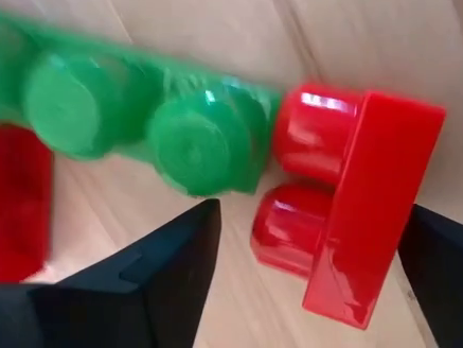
Input: If a robot asked for the item further right, in the camera's view, chose wrongly, which did it take, the long green studded brick near (93, 100) or the small red two-stud plastic brick near (359, 205)?
Output: the long green studded brick
Input: Does dragging the small red two-stud plastic brick near (359, 205) leftward take it away from the middle of the image?
Output: no
Input: Measuring distance in pixels from the image's bottom edge, which of the long green studded brick near (93, 100) or the small red two-stud plastic brick near (359, 205) is farther?
Output: the long green studded brick
Input: From the camera's perspective, should a hand pushing the long green studded brick near (93, 100) sideways toward the gripper start on its left or right side?
Output: left
